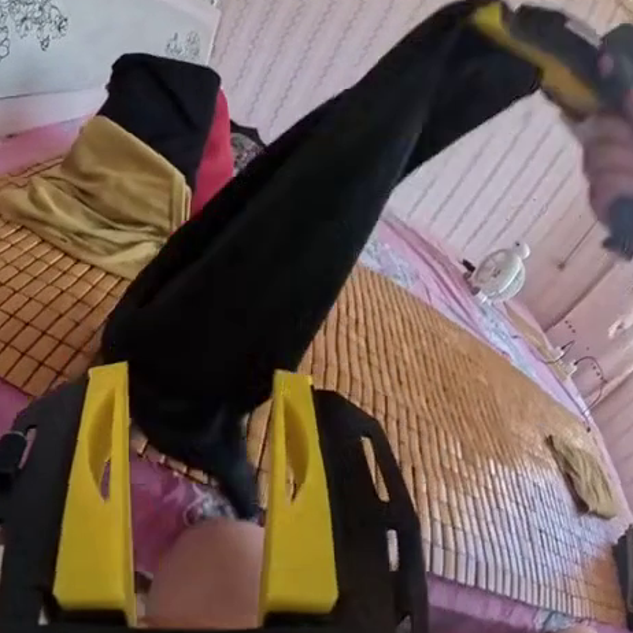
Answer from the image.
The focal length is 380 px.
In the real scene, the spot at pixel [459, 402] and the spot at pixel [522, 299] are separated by 1.93 m, point to point.
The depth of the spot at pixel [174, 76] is 0.57 m.
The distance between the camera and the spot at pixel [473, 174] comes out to 2.05 m.
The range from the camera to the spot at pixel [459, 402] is 0.79 m.
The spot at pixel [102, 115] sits 0.52 m from the camera.
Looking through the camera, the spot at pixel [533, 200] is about 2.08 m away.
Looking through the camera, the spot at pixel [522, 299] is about 2.39 m away.
